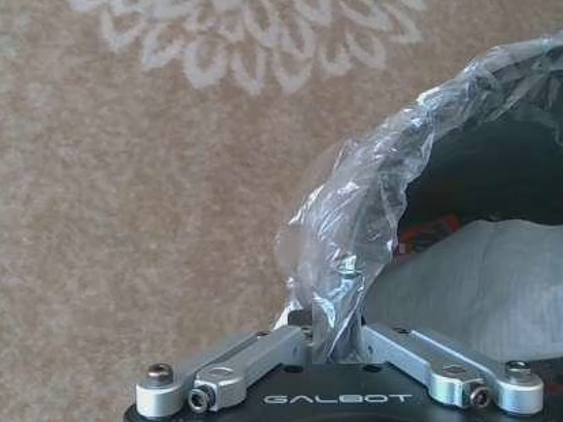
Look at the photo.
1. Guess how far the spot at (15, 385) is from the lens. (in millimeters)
Depth: 390 millimeters.
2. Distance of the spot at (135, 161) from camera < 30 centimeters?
no
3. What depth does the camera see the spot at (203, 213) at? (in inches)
The camera is 18 inches from the spot at (203, 213).
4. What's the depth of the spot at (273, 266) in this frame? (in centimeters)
Maybe 46 centimeters.
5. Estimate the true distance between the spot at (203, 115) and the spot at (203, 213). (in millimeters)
It comes to 94 millimeters.
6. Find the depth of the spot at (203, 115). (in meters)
The spot at (203, 115) sits about 0.49 meters away.
